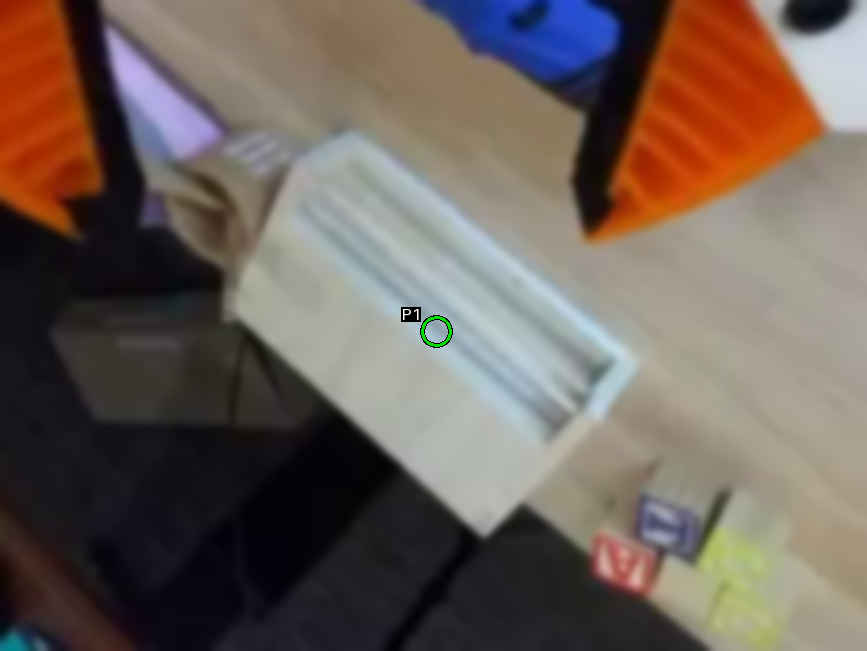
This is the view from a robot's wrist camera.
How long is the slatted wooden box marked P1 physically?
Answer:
188 mm
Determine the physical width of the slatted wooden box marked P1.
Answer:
125 mm
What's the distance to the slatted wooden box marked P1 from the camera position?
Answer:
472 mm
